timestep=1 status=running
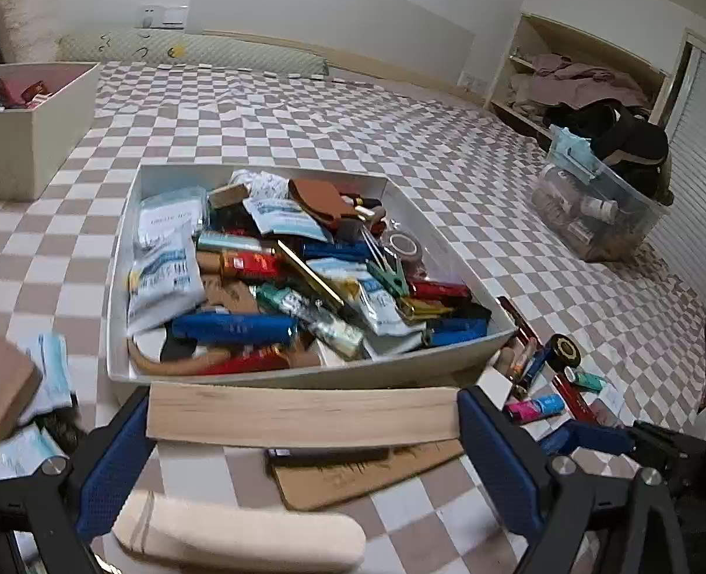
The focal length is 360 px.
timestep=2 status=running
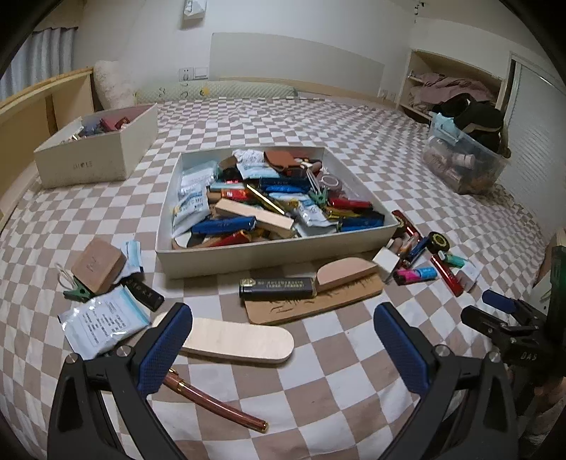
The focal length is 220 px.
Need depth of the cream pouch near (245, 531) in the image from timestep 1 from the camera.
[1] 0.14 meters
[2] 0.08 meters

1

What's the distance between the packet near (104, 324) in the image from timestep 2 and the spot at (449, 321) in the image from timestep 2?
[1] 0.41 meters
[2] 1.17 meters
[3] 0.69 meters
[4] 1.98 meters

1

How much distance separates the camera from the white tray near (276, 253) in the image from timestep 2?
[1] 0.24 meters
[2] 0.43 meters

1

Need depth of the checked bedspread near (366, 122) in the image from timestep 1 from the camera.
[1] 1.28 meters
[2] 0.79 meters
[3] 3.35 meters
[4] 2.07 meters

2

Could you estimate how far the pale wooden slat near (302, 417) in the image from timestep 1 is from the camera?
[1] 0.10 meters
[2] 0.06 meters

1

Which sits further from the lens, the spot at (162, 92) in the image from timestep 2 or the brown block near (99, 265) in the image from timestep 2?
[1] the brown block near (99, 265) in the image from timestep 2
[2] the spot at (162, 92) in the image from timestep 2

2

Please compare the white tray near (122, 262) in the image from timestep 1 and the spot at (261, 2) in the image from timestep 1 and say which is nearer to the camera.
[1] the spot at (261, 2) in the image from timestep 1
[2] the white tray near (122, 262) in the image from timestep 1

2

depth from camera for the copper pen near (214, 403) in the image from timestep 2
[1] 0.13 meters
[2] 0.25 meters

1

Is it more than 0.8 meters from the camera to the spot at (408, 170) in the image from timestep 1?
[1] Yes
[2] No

2

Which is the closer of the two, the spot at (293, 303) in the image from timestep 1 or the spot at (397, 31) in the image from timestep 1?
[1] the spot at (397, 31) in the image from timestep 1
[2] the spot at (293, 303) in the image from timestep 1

2

